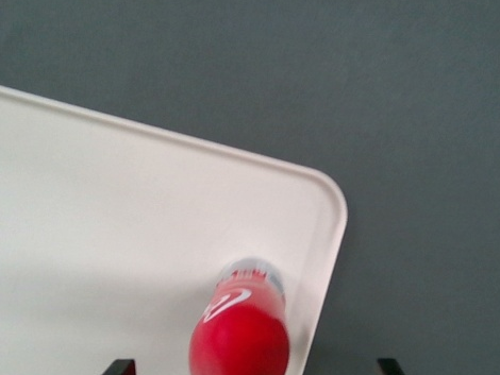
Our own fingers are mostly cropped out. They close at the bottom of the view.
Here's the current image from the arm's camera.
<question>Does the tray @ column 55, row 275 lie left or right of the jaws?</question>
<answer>It's left for the tray @ column 55, row 275.</answer>
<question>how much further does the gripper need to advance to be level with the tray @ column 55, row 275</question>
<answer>The tray @ column 55, row 275: 13 centimetres.</answer>
